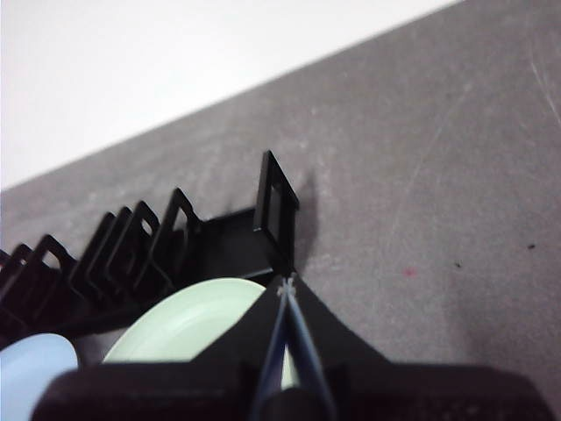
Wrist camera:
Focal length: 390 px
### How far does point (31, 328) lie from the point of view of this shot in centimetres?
Somewhere near 44.5 cm.

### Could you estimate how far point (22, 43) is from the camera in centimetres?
Maybe 74.3 cm.

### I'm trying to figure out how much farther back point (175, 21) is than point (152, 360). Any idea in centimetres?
Something like 35.5 cm.

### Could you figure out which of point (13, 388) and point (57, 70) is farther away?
It's point (57, 70).

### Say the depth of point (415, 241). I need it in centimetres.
About 34.5 cm from the camera.

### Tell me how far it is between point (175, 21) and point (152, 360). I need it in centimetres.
Roughly 59.8 cm in a straight line.

